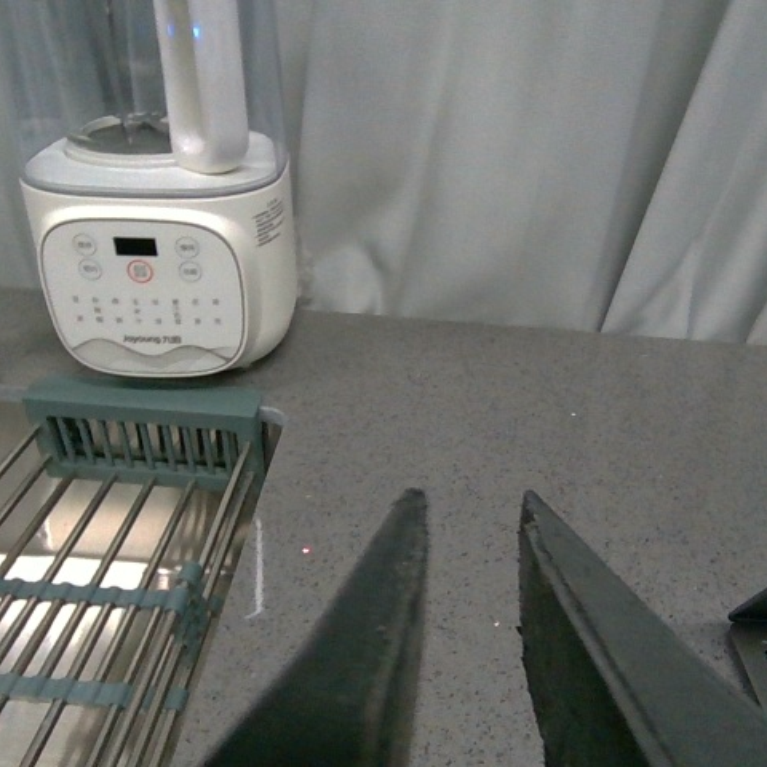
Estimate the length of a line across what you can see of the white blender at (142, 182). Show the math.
Real size: about 19.8 cm
Endpoints: (24, 194), (287, 169)
Size in the image = sqrt((287 - 24)^2 + (194 - 169)^2) = 264 px
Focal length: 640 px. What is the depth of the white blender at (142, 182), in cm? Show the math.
Distance = focal length * real size / size in the image = 640 * 19.8 / 264 = 48.0 cm
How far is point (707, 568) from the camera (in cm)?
42.6
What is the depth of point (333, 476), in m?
0.475
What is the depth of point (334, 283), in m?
0.709
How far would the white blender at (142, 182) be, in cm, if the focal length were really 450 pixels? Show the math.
Distance = focal length * real size / size in the image = 450 * 19.8 / 264 = 33.8 cm
